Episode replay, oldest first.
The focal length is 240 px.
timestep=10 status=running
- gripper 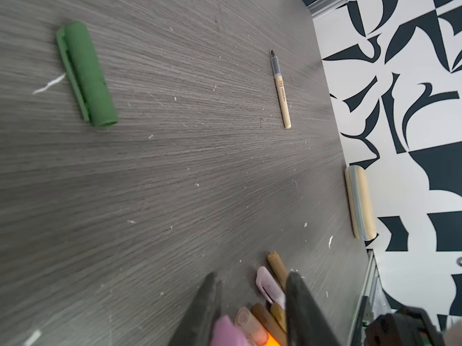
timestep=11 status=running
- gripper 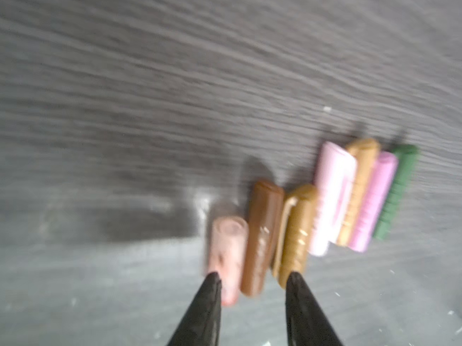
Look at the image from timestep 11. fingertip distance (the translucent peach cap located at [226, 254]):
16 mm
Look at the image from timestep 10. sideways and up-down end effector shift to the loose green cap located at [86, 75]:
94 mm left / 64 mm up
